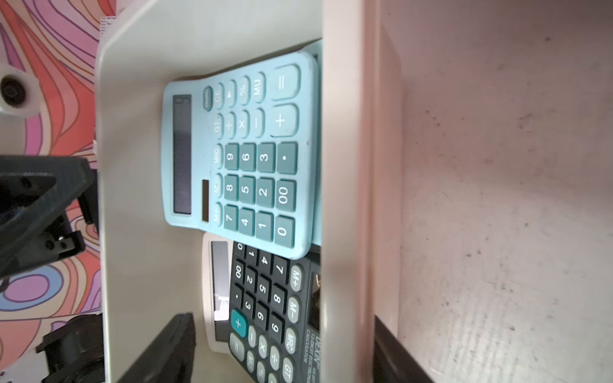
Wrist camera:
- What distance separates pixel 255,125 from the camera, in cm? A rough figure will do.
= 15
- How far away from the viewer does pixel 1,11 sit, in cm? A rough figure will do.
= 39
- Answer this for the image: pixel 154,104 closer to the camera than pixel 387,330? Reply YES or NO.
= NO
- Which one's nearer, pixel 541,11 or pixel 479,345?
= pixel 541,11
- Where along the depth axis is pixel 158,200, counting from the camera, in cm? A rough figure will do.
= 21
